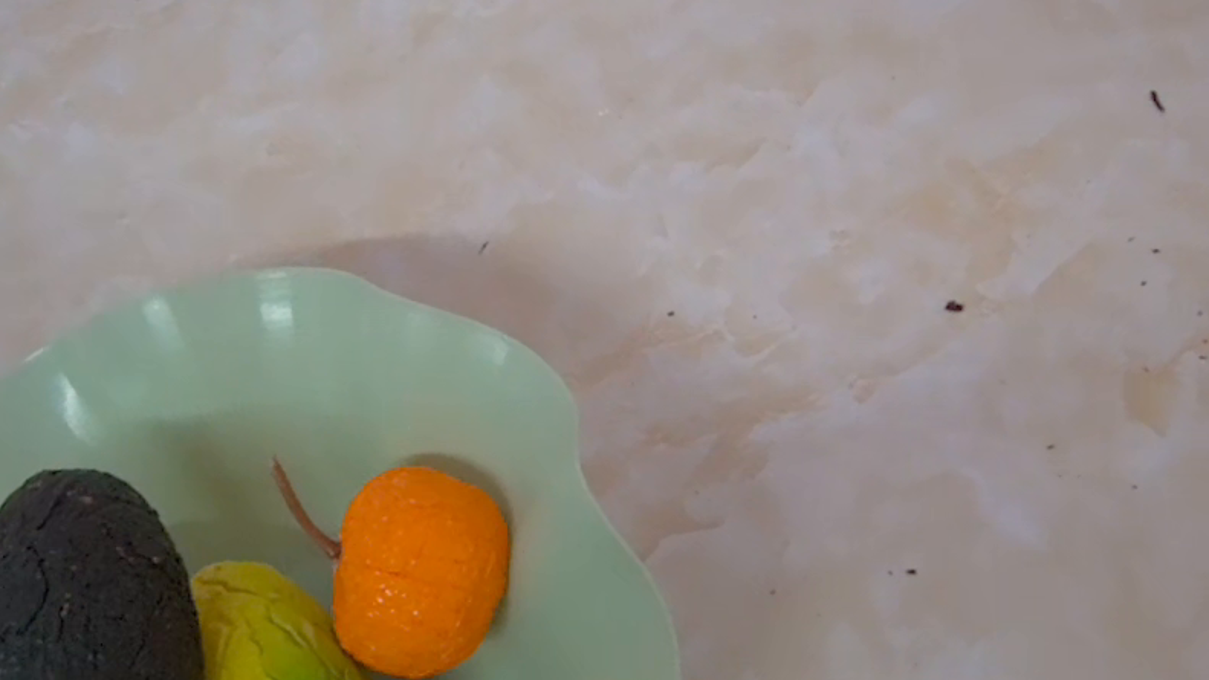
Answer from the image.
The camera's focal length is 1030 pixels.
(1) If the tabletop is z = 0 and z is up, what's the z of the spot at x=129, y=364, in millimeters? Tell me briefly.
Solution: It's 55 mm up.
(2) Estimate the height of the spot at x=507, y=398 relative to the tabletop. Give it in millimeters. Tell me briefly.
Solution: It's 56 mm up.
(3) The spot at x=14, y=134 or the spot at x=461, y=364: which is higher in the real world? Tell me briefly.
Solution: The spot at x=461, y=364 is higher.
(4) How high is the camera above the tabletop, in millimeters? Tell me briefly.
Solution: It's 277 mm up.
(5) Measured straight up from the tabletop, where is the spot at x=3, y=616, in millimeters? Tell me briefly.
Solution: It's 95 mm up.
